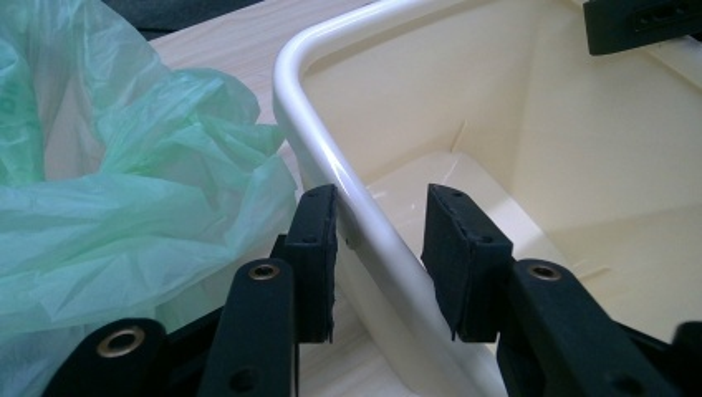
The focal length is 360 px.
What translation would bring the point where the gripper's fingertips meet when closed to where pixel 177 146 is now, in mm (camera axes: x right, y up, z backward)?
(-76, 28, -24)

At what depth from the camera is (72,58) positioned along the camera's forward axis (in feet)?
0.640

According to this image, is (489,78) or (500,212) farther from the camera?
(500,212)

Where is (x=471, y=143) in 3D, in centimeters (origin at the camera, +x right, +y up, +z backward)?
(9.3, 4.3, -27.7)

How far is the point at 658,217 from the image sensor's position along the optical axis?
18.0 cm

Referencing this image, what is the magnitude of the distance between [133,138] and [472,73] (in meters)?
0.183

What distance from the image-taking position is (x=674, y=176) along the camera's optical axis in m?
0.168

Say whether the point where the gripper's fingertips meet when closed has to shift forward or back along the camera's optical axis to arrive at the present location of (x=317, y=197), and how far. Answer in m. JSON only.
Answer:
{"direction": "back", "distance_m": 0.022}

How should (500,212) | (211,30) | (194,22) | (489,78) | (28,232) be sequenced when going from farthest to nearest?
(194,22)
(211,30)
(500,212)
(489,78)
(28,232)

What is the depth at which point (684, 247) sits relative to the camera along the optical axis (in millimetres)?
175

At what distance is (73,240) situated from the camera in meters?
0.116

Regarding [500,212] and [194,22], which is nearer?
[500,212]

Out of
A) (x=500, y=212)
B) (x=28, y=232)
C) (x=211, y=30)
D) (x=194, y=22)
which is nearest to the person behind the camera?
(x=28, y=232)

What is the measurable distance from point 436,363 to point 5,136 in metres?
0.187

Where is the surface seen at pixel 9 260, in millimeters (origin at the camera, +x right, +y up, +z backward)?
(-104, -19, -109)

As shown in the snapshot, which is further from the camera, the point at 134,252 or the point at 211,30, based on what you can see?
the point at 211,30

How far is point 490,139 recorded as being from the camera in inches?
10.24

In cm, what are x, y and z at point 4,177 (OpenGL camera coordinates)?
(-14.3, 0.9, -14.7)

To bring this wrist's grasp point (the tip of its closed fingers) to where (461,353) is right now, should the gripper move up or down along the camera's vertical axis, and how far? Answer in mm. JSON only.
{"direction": "down", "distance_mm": 26}

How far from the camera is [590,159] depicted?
0.660 feet

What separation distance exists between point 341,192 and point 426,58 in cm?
12.2

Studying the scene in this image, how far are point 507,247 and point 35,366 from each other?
0.140 meters

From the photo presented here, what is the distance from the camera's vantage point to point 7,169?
0.148m

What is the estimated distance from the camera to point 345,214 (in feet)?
0.316

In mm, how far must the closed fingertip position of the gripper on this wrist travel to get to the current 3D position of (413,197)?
161

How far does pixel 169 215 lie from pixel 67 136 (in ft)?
0.372

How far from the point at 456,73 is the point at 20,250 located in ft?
0.693
